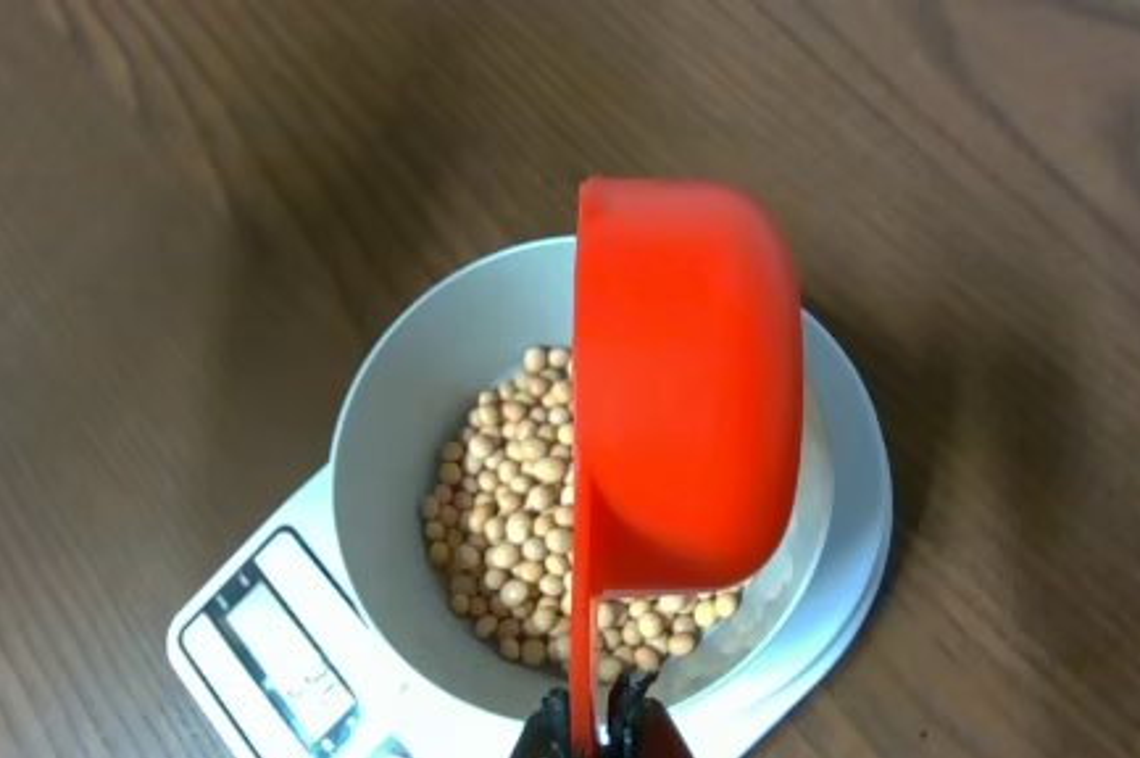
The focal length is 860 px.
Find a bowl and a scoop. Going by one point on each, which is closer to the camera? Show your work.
Bowl: at (491, 314), depth ≈ 23.1 cm
Scoop: at (691, 346), depth ≈ 9.6 cm
Compare the depths: 9.6 < 23.1
Closer to the camera: scoop
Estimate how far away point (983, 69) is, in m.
0.304
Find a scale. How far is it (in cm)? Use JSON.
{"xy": [367, 754], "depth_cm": 25.8}
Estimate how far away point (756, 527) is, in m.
0.099
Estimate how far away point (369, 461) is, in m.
0.221
